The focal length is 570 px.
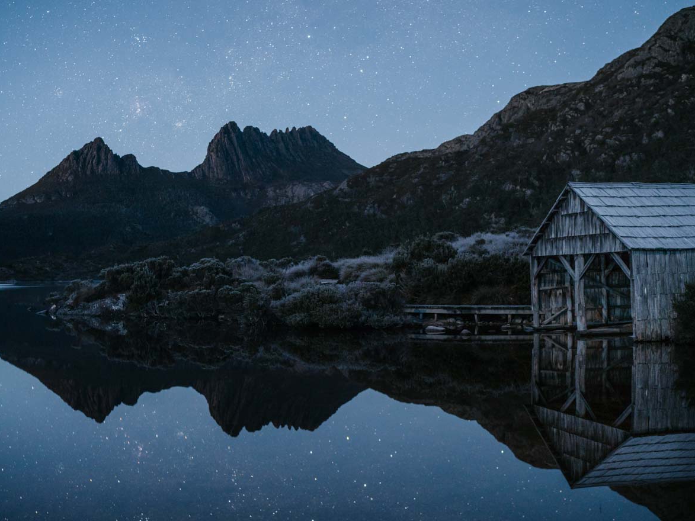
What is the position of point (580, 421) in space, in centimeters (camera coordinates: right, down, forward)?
(342, 236, 843)

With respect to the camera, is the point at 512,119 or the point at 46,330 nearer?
the point at 46,330

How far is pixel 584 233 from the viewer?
1732 cm

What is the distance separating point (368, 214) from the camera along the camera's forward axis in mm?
69479

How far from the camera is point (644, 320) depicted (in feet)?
51.1

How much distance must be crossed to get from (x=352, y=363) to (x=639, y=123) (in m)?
52.8

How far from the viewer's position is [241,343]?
1822cm

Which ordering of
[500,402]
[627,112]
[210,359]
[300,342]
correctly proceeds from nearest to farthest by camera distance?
[500,402], [210,359], [300,342], [627,112]

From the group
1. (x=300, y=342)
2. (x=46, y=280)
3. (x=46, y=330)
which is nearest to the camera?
(x=300, y=342)

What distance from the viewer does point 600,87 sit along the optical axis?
68149mm

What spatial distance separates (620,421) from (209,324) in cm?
1895

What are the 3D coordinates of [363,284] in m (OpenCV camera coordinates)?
(0.63, 0.95, 22.54)

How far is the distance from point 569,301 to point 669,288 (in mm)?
4557

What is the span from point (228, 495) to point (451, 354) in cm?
1017

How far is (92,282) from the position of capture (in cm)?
3585

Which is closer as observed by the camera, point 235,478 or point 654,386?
point 235,478

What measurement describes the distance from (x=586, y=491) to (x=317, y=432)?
3904 mm

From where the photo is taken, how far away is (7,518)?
5.42 meters

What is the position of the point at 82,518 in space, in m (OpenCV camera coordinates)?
(-2.59, 2.53, 5.48)

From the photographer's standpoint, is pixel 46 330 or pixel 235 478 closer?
pixel 235 478

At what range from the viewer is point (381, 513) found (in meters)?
5.57

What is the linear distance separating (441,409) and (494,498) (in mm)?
3842

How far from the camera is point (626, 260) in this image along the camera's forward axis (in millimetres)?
18550
